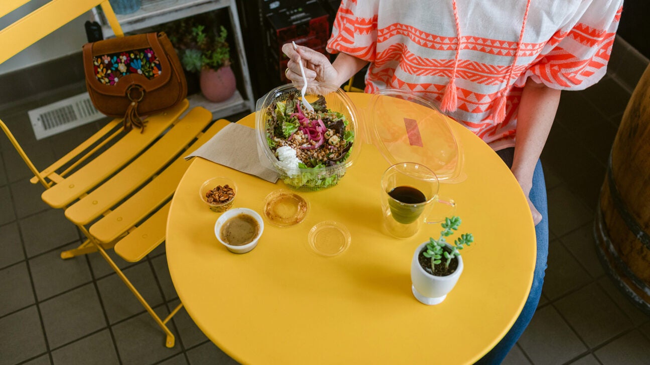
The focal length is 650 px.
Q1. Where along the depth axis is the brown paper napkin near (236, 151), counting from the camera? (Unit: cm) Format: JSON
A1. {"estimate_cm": 111.9}

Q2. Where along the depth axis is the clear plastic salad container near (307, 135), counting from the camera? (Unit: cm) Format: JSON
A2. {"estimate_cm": 104.7}

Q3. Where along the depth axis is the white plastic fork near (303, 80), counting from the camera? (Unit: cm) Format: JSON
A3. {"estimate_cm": 110.0}

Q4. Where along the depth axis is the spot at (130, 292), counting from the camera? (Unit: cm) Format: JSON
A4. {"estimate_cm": 151.0}

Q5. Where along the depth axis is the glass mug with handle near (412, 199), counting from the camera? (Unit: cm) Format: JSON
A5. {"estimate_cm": 100.2}

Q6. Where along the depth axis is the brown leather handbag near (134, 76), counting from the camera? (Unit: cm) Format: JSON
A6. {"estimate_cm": 135.2}

